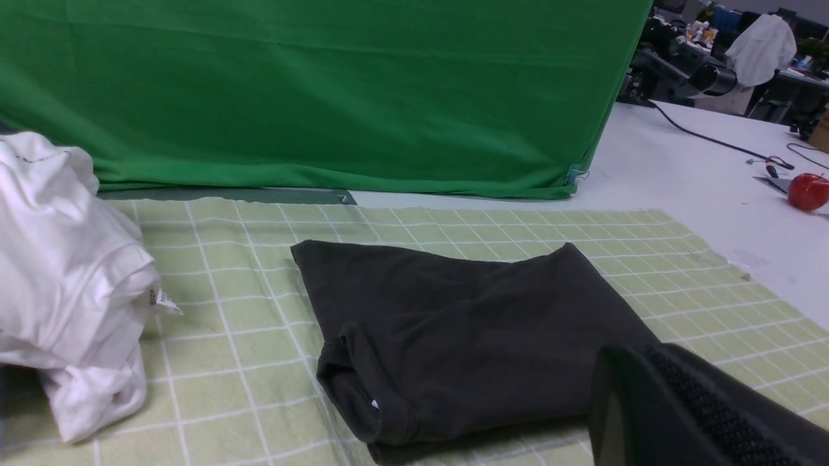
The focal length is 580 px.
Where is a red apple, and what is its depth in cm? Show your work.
Position in the image: (810, 185)
Edge pixels: (808, 173), (808, 211)
Apparent span = 211 - 173 = 38 px
Actual span ≈ 8.0 cm
Distance = focal length × actual span / apparent span = 580 × 8.0 / 38 = 122.1 cm
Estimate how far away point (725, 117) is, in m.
1.995
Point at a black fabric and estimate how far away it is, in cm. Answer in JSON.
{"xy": [464, 338], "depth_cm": 46.3}
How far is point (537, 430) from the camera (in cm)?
46.1
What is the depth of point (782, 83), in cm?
287.5
